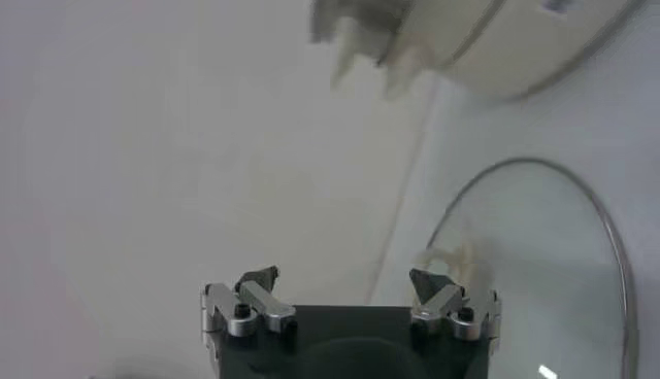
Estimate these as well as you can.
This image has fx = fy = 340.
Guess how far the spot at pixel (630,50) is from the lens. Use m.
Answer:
0.228 m
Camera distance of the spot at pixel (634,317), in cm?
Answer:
17.9 cm
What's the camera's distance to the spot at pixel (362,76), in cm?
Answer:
61.3 cm
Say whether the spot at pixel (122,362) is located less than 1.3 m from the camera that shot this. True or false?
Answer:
True
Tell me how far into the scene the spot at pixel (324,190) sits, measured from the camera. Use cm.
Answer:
62.6 cm
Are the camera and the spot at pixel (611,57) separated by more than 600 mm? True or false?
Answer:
False
